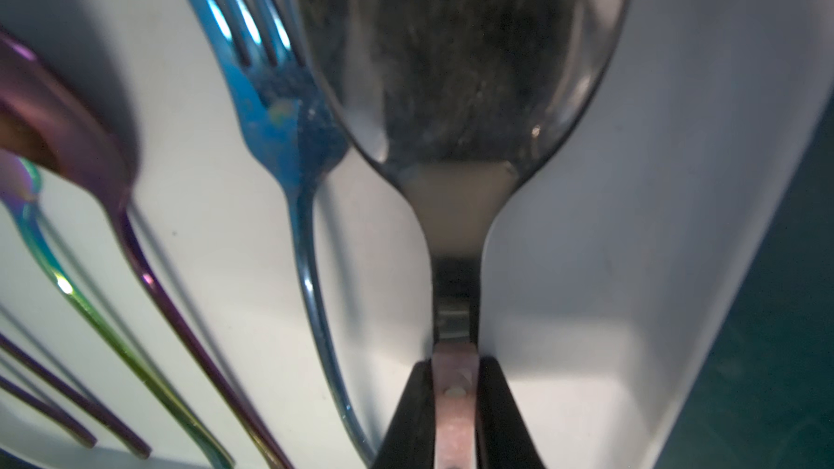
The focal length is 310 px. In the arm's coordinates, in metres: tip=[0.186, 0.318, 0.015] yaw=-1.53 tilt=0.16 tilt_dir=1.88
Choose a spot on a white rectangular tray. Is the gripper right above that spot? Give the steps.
White rectangular tray: pixel (623, 243)
Spot straight below the gripper: (462, 394)
Gap right in the picture ≈ 0.032 m
Gap up in the picture ≈ 0.052 m
Picture right, in the arm's axes = (cos(yaw), sin(yaw)) = (cos(-1.53), sin(-1.53)) = (0.041, -0.999)
Picture up, in the arm's axes = (-sin(yaw), cos(yaw)) = (0.999, 0.041)
Move = gap right * picture right + gap up * picture up = 0.032 * (0.041, -0.999) + 0.052 * (0.999, 0.041) = (0.053, -0.030) m
New position = tip + move = (0.186, 0.318) + (0.053, -0.030) = (0.239, 0.288) m
Length of the move = sqrt(0.053^2 + (-0.030)^2) = 0.061 m
Lined up (within 0.02 m)? 0.061 >= 0.02, so no
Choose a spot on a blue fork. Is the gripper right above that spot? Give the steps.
Blue fork: pixel (293, 138)
Spot straight below the gripper: (462, 394)
Gap right in the picture ≈ -0.037 m
Gap up in the picture ≈ 0.071 m
Picture right, in the arm's axes = (cos(yaw), sin(yaw)) = (cos(-1.53), sin(-1.53)) = (0.041, -0.999)
Picture up, in the arm's axes = (-sin(yaw), cos(yaw)) = (0.999, 0.041)
Move = gap right * picture right + gap up * picture up = -0.037 * (0.041, -0.999) + 0.071 * (0.999, 0.041) = (0.069, 0.040) m
New position = tip + move = (0.186, 0.318) + (0.069, 0.040) = (0.255, 0.358) m
Length of the move = sqrt(0.069^2 + 0.040^2) = 0.080 m
Lined up (within 0.02 m)? 0.080 >= 0.02, so no
